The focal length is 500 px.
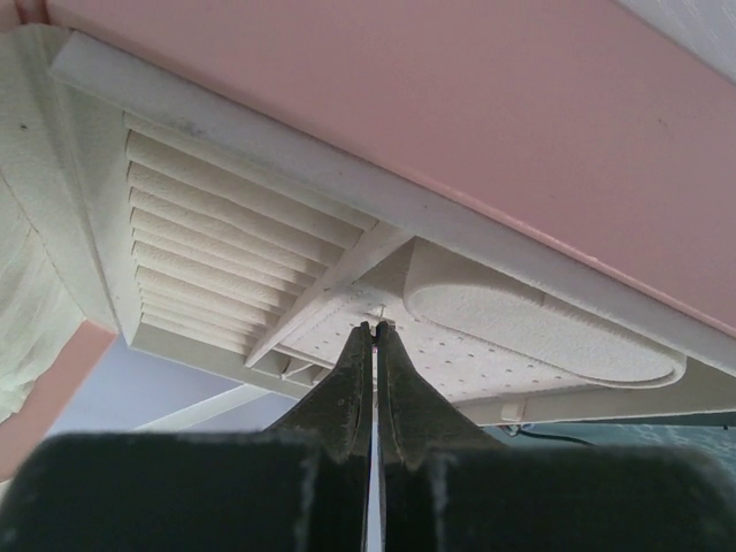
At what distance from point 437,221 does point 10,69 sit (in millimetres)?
72

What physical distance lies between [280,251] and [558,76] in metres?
0.087

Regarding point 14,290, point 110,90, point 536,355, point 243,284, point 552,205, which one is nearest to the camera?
point 110,90

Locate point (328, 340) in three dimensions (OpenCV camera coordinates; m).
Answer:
(-0.015, 0.026, 0.196)

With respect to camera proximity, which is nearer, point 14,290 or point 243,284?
point 14,290

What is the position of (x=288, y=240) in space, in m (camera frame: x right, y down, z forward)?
(-0.022, -0.010, 0.139)

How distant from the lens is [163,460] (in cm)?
3.2

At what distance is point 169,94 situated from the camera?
0.242ft

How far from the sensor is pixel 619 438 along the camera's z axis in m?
0.520

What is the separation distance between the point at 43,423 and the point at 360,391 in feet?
0.713

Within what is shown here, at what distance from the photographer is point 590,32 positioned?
11.5cm

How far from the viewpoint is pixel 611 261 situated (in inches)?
3.66

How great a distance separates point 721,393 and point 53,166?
168 mm

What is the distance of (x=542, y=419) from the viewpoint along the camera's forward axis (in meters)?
0.188

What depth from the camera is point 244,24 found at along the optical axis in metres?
0.078

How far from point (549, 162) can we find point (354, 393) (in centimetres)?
5.7

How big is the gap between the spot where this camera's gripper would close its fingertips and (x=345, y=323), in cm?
2.4

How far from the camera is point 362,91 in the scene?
83 millimetres

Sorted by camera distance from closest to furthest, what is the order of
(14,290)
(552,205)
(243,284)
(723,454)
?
(552,205) → (14,290) → (243,284) → (723,454)

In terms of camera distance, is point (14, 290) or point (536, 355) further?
point (14, 290)

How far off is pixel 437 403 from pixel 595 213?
0.157ft

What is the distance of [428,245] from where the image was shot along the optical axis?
0.341 ft

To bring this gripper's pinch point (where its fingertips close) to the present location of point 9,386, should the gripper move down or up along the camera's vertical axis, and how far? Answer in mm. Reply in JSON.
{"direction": "down", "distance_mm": 29}

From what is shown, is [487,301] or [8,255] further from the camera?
[8,255]

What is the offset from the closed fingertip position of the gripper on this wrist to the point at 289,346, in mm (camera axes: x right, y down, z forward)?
(-37, 14, 67)

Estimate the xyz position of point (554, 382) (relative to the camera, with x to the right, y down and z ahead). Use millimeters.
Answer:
(66, 38, 173)

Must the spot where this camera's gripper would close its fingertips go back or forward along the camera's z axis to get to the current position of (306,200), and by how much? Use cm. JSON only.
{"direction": "back", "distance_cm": 3.3}
